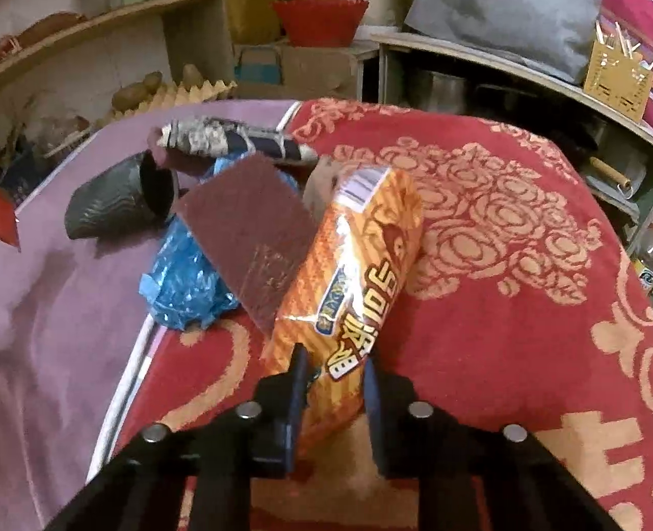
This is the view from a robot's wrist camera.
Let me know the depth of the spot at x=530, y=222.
approximately 0.201m
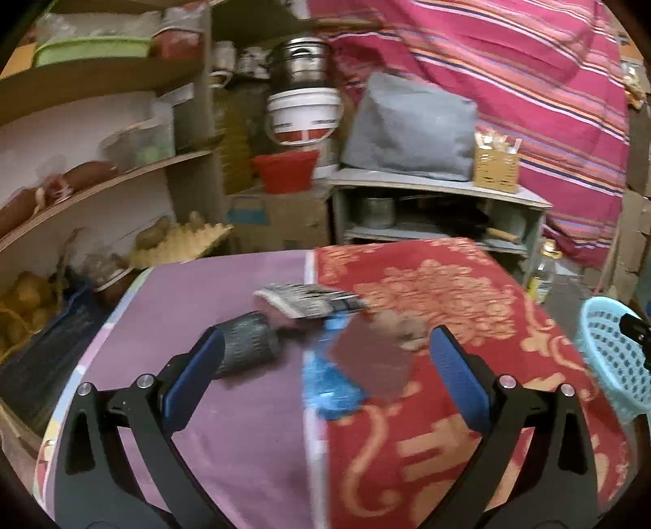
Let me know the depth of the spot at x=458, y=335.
approximately 0.261m
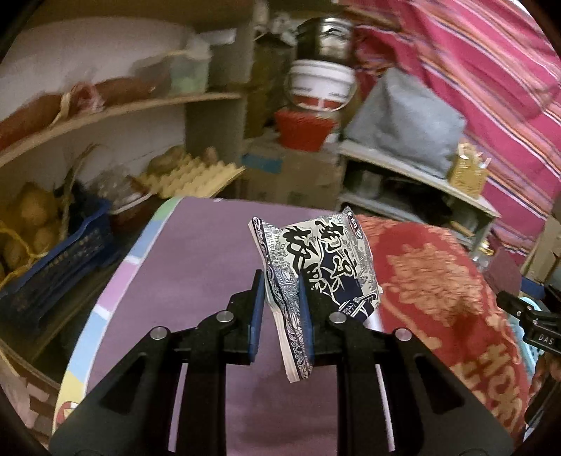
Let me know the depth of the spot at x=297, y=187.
approximately 0.722m
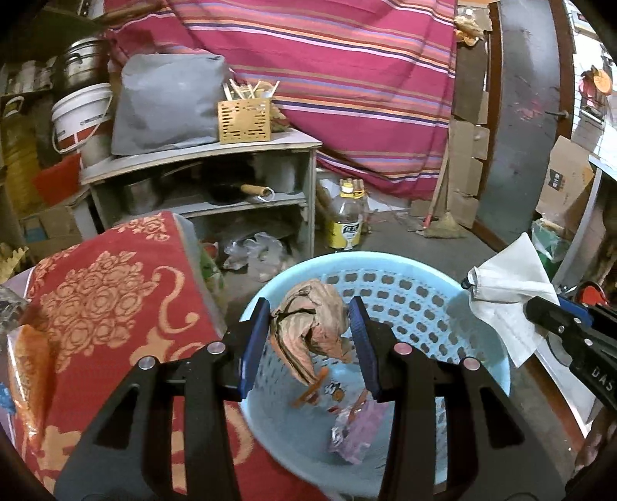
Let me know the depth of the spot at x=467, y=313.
approximately 0.211m
